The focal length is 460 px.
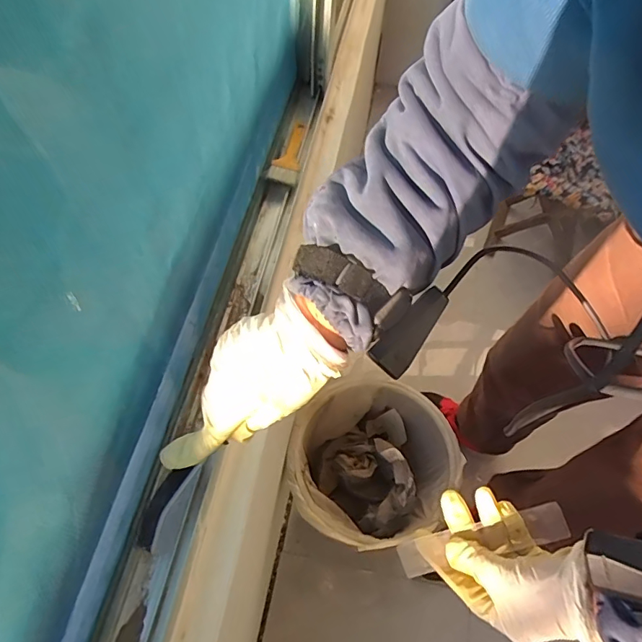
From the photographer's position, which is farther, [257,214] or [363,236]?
[257,214]

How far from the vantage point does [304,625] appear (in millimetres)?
864

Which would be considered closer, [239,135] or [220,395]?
[220,395]

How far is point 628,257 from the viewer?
47.6cm

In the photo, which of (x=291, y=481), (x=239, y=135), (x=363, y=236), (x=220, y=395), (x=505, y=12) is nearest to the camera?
(x=505, y=12)

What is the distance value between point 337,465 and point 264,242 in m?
0.42

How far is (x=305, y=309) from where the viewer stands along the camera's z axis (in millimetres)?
343

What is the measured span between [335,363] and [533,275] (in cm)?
102.3

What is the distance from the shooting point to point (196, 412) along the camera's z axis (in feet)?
1.56

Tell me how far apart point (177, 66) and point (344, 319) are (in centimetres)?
22.7

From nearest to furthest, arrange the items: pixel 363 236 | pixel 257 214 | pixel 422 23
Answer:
1. pixel 363 236
2. pixel 257 214
3. pixel 422 23

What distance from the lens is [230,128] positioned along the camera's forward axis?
18.48 inches

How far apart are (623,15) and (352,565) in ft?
3.11

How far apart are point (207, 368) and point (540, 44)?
1.309ft

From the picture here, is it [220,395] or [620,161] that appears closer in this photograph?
[620,161]

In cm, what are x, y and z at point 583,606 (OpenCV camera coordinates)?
(16.9, 18.4, 30.0)

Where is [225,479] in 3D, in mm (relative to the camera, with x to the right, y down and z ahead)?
(-93, 155, 454)

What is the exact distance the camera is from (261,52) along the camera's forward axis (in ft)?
1.70

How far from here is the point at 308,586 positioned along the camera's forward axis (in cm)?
89.5

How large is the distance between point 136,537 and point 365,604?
66.0cm

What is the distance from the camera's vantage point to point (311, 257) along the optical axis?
1.101 feet

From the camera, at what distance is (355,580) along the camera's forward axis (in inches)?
35.64

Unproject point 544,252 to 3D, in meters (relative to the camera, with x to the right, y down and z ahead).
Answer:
(0.569, -0.173, 1.181)
